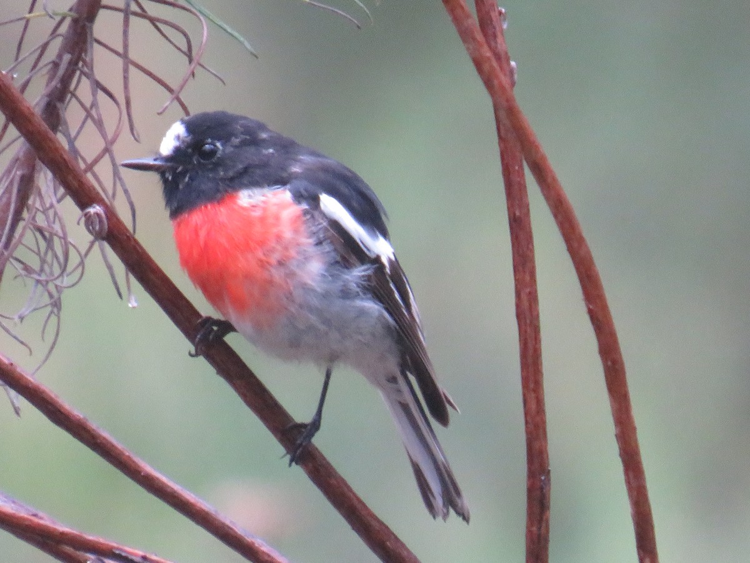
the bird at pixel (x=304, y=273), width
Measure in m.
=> 0.058 m.
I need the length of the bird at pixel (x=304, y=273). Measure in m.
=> 0.120 m.
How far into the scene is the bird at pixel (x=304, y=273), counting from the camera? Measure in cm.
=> 30.8 cm.
